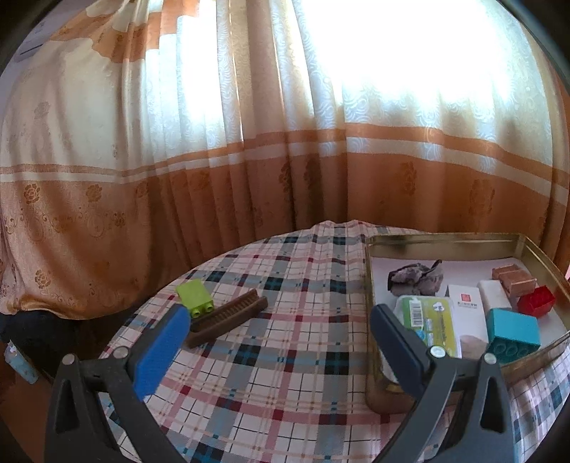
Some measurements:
Determine whether the point at column 431, row 112 is located at a distance greater than 180 mm from the camera. Format: JSON
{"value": true}
Estimate how far the point at column 154, row 260 lies from the point at column 303, row 409 in the physical scene. (in mm) Format: JSON
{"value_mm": 1153}
Estimate the distance from the camera to the point at column 154, row 260. (in mm) Format: JSON
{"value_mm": 1050}
